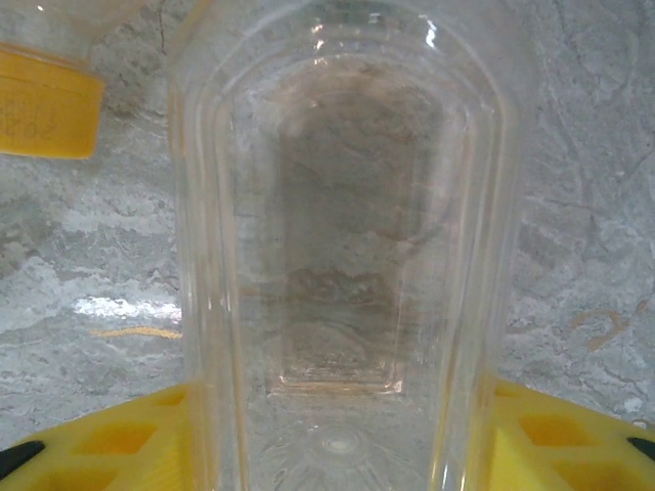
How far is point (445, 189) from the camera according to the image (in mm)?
113

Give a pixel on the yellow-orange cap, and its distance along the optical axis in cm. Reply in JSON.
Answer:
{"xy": [46, 97], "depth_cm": 6.9}

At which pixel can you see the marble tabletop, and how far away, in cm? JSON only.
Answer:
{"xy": [583, 205], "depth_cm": 11.4}

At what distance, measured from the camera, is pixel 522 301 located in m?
0.120

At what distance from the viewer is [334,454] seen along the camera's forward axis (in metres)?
0.131

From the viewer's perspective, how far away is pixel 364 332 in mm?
122

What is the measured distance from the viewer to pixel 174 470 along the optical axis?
6.9 centimetres

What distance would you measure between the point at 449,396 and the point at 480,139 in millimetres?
79

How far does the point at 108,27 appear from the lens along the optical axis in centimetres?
10.4

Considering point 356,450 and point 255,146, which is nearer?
point 255,146

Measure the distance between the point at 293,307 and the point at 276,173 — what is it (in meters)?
0.040

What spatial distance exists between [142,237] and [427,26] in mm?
98

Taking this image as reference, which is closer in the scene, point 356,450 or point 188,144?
point 188,144

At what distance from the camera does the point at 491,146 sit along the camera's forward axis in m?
0.110

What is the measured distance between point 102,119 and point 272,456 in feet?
0.380

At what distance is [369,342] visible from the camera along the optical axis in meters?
0.123

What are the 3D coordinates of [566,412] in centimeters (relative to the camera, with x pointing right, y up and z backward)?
(4.3, -3.0, -7.1)

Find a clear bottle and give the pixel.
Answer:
(343, 235)

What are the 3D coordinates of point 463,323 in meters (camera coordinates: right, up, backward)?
(0.041, -0.024, -0.121)
